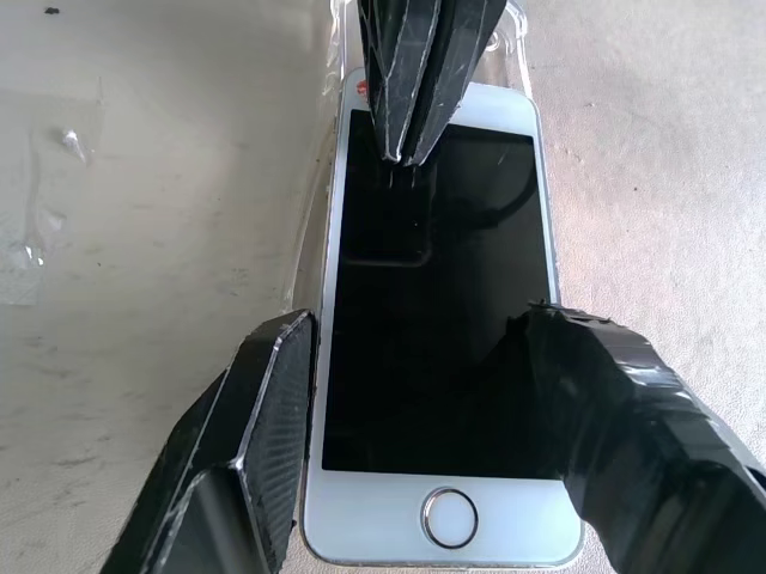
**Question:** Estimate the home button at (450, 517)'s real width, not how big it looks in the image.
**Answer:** approximately 11 mm

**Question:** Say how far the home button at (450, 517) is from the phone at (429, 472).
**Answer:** approximately 9 mm

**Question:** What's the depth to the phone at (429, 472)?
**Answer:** approximately 92 mm

